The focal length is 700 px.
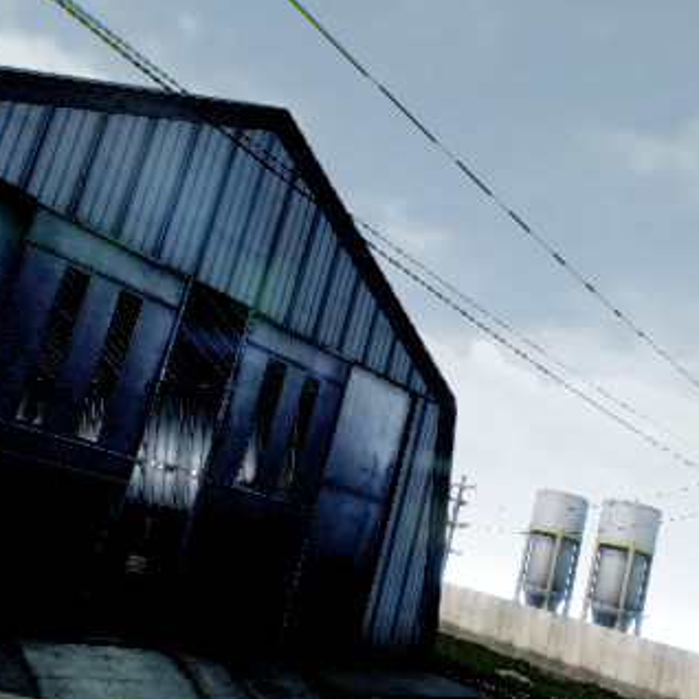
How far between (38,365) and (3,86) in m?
45.7

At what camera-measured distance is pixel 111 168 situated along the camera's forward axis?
19.5 metres

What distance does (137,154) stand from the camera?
20.0 m

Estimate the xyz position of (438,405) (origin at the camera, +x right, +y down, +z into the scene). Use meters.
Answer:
(3.66, 2.38, 28.65)

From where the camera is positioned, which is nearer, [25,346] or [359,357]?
[25,346]

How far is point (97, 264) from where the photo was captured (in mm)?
18954

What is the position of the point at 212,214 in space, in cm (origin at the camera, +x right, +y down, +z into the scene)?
(-410, -396, 2161)

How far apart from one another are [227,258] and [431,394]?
10.7 metres

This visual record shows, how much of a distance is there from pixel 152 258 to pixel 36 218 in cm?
316

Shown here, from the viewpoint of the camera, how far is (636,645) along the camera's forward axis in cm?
4078

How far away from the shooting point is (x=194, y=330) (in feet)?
125

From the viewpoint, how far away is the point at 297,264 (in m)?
23.8

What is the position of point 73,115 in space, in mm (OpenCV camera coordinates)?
(-7093, -5940, 18837)

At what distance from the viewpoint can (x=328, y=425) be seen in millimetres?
24404

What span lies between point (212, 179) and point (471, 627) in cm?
3910

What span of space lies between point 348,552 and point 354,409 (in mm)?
5237

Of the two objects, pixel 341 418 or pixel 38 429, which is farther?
pixel 341 418

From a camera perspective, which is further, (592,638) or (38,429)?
(592,638)

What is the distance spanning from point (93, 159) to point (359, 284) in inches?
397

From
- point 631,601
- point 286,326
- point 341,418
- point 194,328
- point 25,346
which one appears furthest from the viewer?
point 631,601

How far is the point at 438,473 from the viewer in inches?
1131

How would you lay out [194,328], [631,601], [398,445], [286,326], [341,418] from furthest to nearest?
1. [631,601]
2. [194,328]
3. [398,445]
4. [341,418]
5. [286,326]

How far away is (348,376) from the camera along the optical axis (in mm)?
25047
